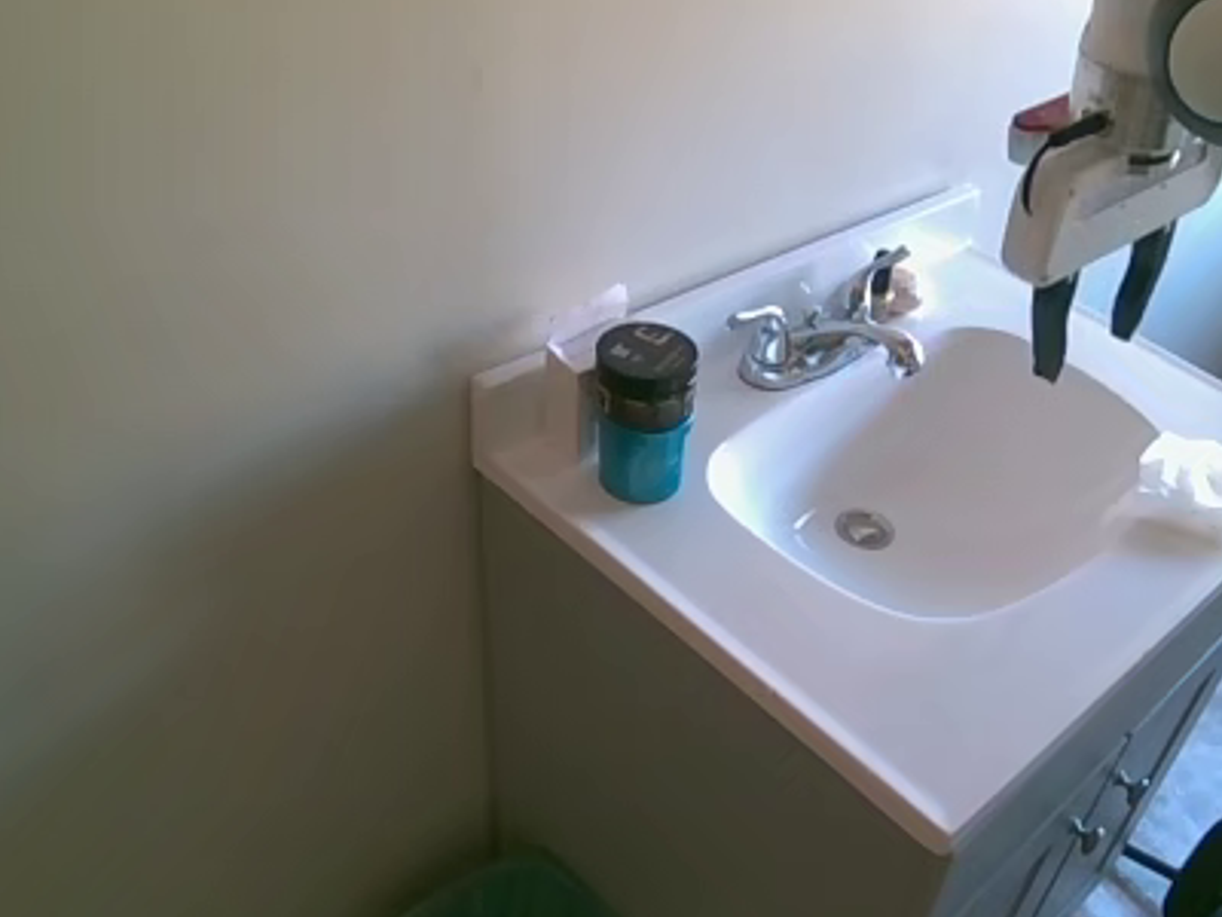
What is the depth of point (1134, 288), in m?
0.877
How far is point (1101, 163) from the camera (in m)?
0.740
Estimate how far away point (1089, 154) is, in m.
0.745
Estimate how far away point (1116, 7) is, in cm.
69.7
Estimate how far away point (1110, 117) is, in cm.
73.2
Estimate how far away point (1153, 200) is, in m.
0.798
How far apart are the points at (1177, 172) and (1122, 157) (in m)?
0.077
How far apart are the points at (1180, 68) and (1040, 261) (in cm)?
16.2
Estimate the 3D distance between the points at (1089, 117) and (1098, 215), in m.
0.060
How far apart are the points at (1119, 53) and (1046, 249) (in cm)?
11.8
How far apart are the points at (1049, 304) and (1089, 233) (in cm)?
6.0
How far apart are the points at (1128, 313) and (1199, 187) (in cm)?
10.2
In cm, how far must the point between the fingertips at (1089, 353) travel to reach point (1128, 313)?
4.4
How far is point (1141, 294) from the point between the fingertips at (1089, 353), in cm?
5.5
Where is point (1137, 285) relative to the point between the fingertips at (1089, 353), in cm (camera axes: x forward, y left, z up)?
-1.2, -3.2, 4.7
